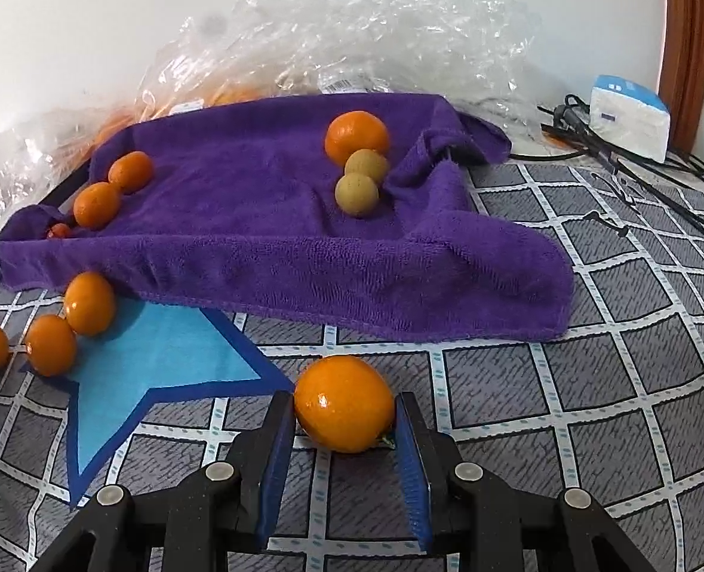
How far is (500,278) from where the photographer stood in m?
0.132

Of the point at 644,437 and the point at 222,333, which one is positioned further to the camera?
the point at 222,333

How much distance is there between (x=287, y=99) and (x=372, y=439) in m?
0.287

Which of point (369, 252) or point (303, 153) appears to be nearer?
point (369, 252)

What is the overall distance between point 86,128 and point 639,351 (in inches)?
21.04

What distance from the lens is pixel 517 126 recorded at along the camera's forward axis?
290 mm

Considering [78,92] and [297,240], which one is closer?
[297,240]

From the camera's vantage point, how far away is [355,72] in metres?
0.306

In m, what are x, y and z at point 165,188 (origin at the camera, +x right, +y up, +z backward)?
(-0.147, 0.079, -0.259)

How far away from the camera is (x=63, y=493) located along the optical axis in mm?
100

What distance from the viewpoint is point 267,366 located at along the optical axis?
144 millimetres

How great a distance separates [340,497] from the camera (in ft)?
0.341

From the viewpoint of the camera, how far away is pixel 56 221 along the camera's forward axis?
0.227m

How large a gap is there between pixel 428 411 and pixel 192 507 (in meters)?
0.088

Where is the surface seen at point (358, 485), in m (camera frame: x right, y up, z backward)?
(0.002, -0.064, -0.106)

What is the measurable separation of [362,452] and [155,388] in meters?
0.094

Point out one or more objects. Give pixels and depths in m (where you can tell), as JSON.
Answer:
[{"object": "purple towel", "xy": [248, 237]}, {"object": "white box", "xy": [630, 117], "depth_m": 0.253}]

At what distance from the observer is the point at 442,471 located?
0.075 metres
